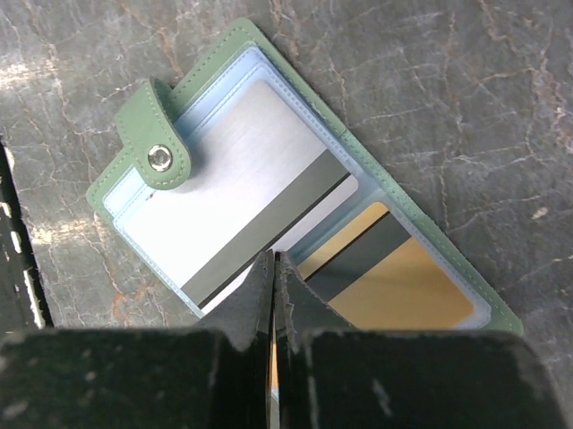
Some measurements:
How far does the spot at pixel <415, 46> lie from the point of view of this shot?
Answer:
13.7 cm
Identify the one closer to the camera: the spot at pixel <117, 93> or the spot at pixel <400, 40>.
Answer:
the spot at pixel <400, 40>
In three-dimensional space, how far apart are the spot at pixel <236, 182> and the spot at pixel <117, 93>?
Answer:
6.6 cm
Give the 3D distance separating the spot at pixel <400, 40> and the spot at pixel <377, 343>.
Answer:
13.1 cm
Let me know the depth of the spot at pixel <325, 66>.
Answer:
14.4 cm
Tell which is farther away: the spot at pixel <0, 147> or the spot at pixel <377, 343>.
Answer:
the spot at pixel <0, 147>
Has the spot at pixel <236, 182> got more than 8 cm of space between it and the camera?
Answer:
yes
